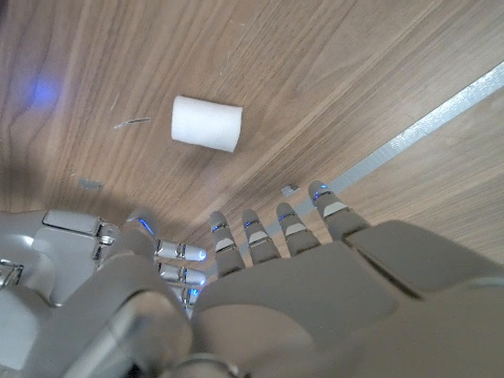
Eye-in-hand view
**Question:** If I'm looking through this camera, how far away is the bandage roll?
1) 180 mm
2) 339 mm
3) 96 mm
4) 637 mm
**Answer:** 1)

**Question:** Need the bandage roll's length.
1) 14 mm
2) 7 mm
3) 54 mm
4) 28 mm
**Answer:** 3)

